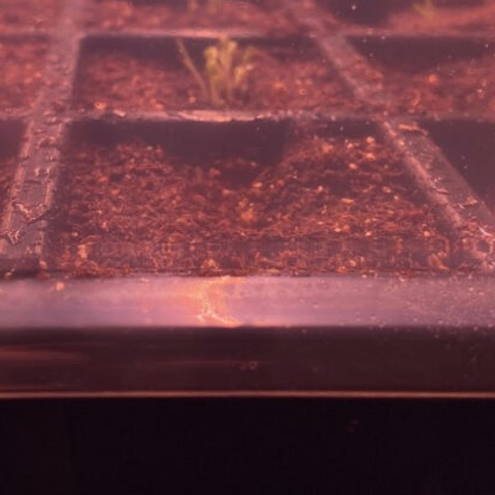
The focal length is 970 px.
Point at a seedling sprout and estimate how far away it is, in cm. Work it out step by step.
Location: (219, 70)
Endpoints: (177, 42), (244, 87)
Apparent size = √((244 - 177)² + (87 - 42)²) = 81 px
Physical size ≈ 1.8 cm
Distance = focal length × physical size / apparent size = 970 × 1.8 / 81 = 21.6 cm
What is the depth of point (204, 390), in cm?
12.3
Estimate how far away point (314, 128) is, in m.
0.181
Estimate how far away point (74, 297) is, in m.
0.125
